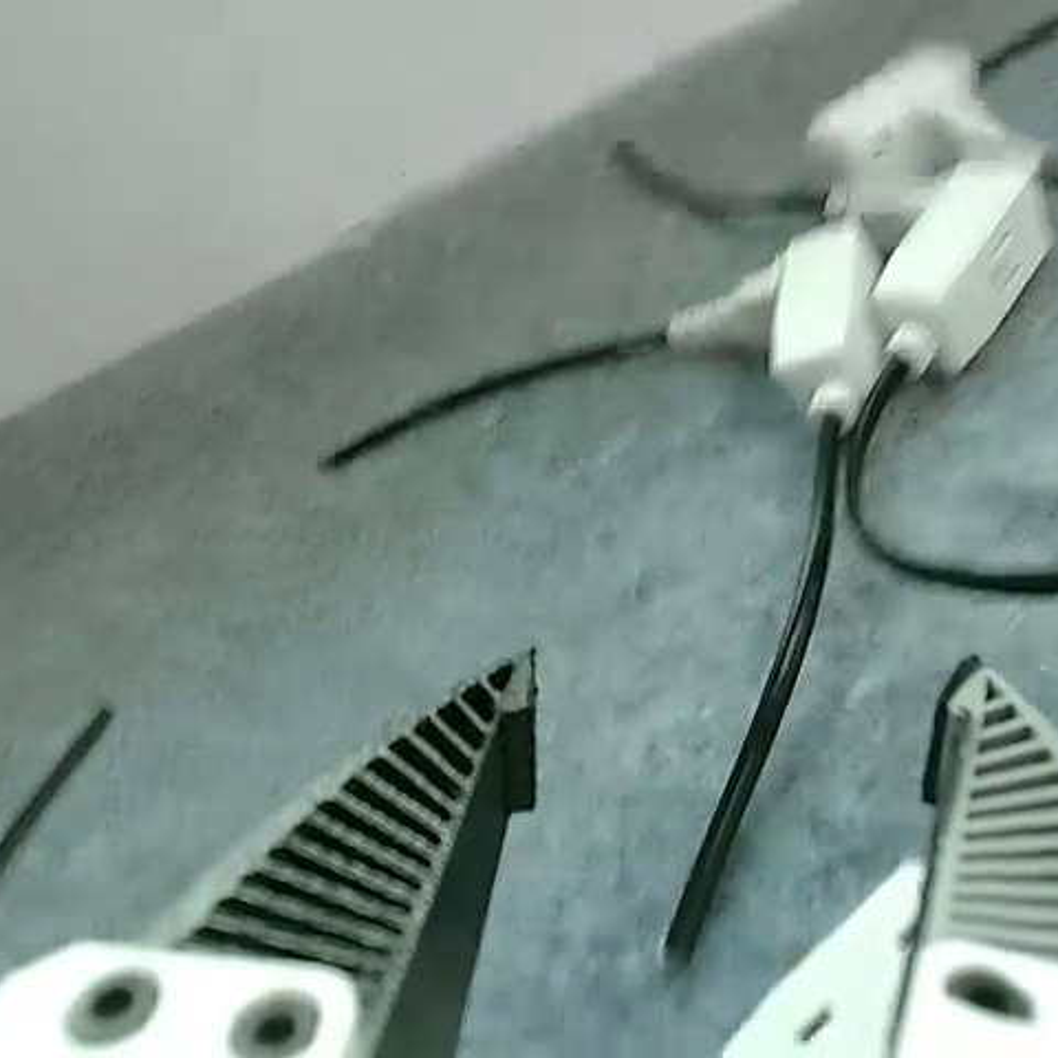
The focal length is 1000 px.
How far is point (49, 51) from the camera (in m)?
0.424
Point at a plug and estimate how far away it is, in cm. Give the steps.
Pixel: (966, 258)
Edges: (900, 355), (1034, 161)
Size in the image = √((1034 − 900)² + (355 − 161)²) = 236 px
Real size ≈ 6.2 cm
Distance = focal length × real size ÷ size in the image = 1000 × 6.2 ÷ 236 = 26.3 cm
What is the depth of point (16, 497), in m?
0.418
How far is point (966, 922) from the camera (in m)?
0.079
